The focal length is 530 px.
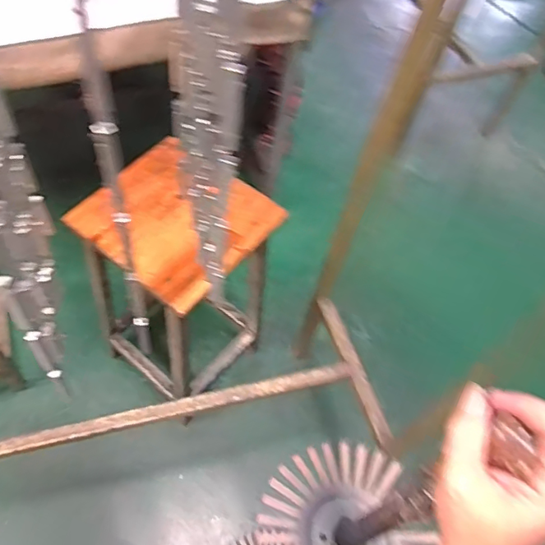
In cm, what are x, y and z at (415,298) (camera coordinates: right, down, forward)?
(40.3, 7.7, 163.4)

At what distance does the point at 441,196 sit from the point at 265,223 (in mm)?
1247

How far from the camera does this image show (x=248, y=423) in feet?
4.468

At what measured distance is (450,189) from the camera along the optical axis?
6.698 ft

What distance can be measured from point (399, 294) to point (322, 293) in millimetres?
524

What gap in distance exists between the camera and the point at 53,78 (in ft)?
3.373

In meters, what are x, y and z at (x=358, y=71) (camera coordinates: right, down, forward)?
(0.327, -0.805, 2.203)

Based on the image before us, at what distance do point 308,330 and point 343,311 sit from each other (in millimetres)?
369

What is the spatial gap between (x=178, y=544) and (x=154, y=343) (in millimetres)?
503

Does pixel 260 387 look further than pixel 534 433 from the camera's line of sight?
Yes

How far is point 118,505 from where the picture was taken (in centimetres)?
124.3

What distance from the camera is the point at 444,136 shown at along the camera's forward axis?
6.378ft

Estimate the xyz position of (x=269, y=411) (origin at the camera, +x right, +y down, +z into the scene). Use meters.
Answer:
(-0.017, 0.357, 1.366)

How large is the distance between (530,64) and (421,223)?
23.56 inches

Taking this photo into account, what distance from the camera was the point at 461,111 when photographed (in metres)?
1.894

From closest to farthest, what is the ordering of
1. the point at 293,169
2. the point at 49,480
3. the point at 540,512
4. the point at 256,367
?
the point at 540,512 < the point at 49,480 < the point at 256,367 < the point at 293,169

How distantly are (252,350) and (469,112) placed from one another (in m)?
1.098

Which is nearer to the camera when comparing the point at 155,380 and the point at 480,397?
the point at 480,397

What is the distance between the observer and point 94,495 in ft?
4.024

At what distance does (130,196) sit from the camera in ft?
3.297

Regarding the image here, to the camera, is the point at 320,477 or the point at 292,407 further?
the point at 292,407

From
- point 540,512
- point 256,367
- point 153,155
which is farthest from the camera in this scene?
point 256,367

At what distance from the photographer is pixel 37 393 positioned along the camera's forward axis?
4.412ft
